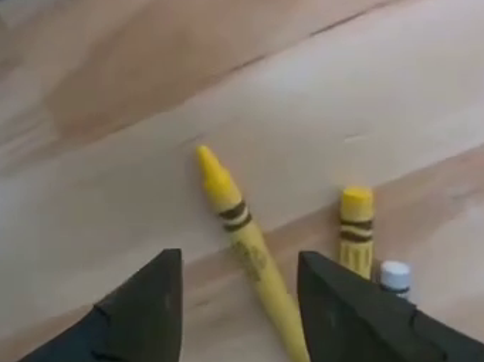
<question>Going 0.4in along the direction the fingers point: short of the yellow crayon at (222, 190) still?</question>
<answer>Yep</answer>
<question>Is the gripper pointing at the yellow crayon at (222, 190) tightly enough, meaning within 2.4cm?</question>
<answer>Yep</answer>
